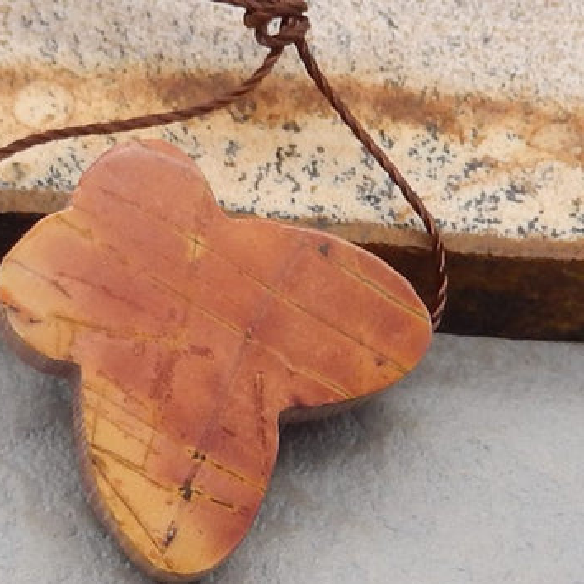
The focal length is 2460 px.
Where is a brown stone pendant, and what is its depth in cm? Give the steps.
Position in the image: (195, 347)
Endpoints: (89, 169), (264, 492)
Span in pixels = √((264 - 89)² + (492 - 169)²) = 367 px
Real span ≈ 3.3 cm
Depth = focal length × real span / span in pixels = 2460 × 3.3 / 367 = 22.1 cm
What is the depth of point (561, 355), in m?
0.243
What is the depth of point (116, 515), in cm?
21.6
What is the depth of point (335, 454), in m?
0.233
